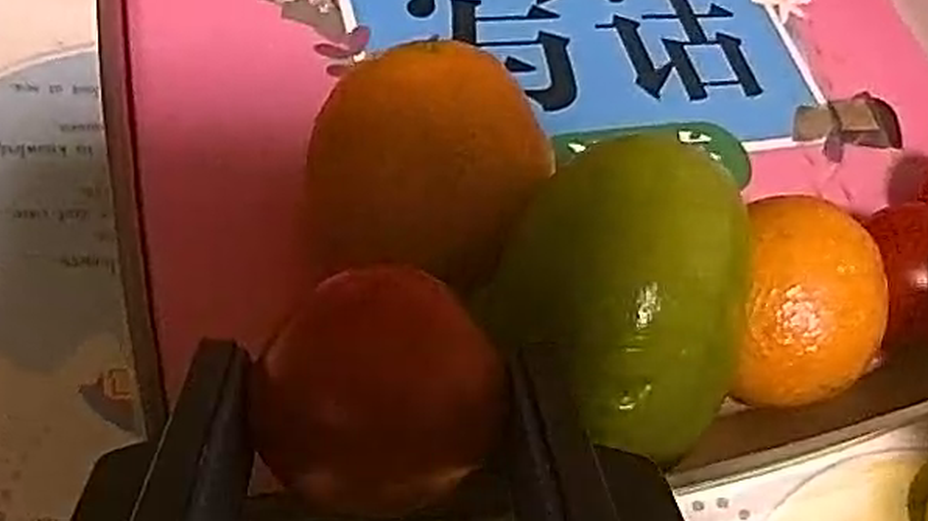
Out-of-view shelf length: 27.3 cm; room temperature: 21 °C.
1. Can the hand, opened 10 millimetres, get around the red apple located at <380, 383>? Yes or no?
no
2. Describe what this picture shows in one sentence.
A black gripper is closed around a reddish round fruit, with orange, green and red fruits nearby on a pink surface that has a blue panel with large dark characters.
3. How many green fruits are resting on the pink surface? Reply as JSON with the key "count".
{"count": 1}
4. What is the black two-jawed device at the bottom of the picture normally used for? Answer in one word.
Gripping
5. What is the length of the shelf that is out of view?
27.3 cm
